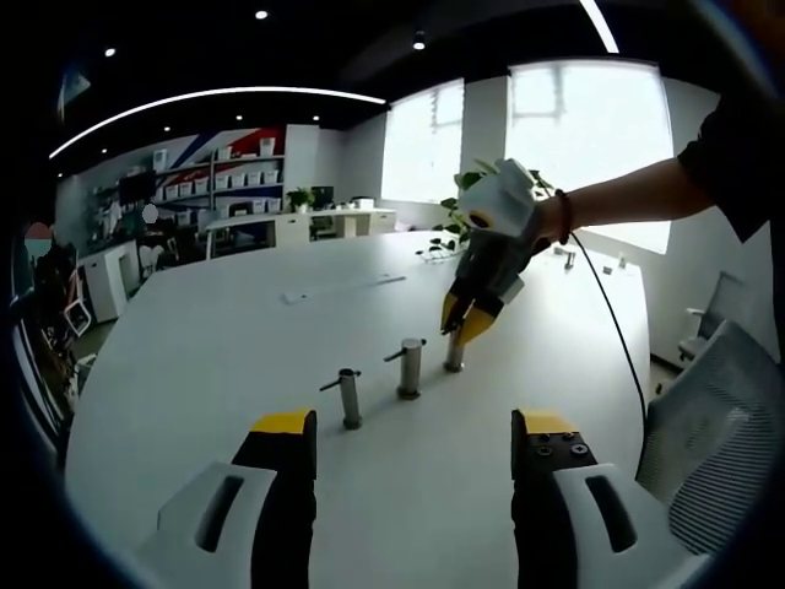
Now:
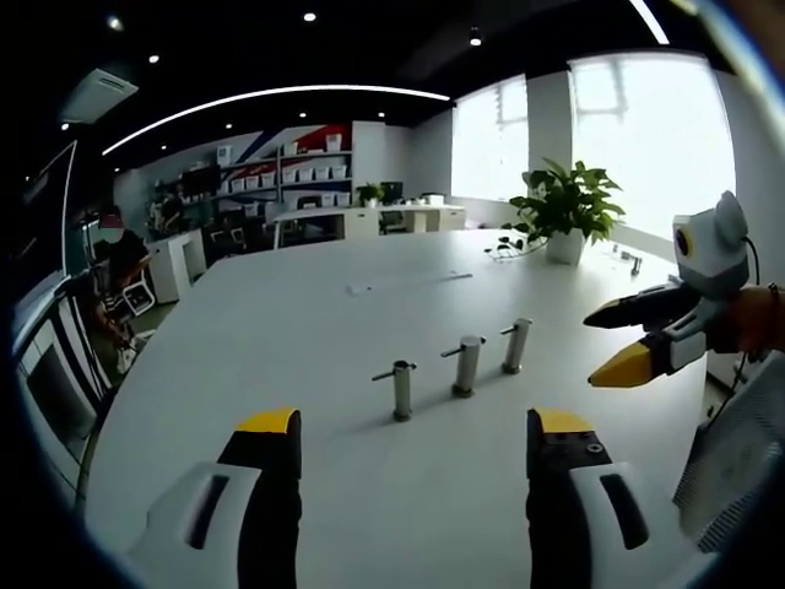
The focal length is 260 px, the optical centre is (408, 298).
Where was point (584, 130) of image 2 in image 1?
[518, 133]
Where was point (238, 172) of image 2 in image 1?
[172, 178]
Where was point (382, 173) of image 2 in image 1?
[313, 178]
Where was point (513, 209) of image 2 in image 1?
[444, 210]
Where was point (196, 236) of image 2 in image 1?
[131, 247]
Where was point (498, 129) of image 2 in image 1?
[431, 132]
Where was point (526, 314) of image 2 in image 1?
hidden
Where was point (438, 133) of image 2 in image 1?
[371, 136]
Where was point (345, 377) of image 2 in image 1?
[289, 389]
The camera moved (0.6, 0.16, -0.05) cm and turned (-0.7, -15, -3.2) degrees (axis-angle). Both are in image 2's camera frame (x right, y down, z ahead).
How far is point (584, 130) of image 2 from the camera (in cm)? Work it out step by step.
Match in image 1: (518, 133)
Lens distortion: too large to triangulate
Estimated depth ≈ 172.8 cm
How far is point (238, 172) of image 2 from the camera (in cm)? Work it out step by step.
Match in image 1: (172, 178)
Lens distortion: too large to triangulate
Estimated depth ≈ 407.1 cm
